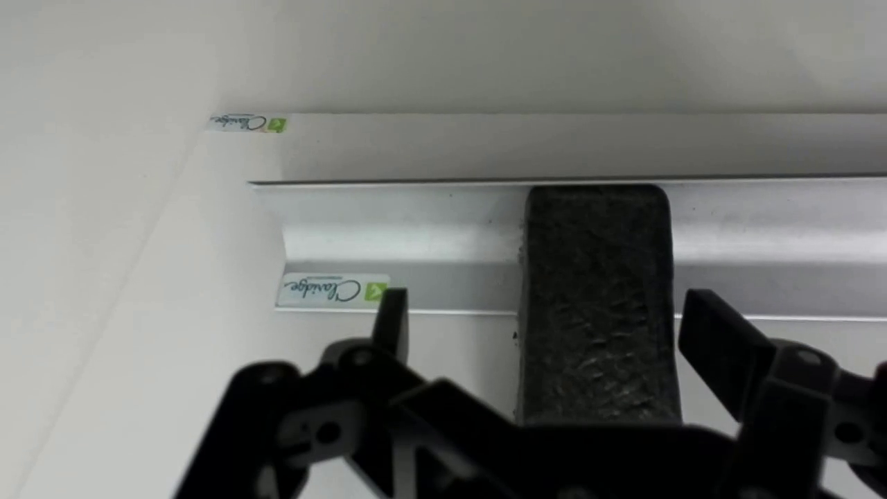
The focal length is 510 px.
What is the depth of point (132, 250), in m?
0.268
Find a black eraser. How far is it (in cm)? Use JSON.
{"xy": [600, 304], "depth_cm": 16.8}
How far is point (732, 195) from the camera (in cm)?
19.2
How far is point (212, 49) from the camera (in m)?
0.355
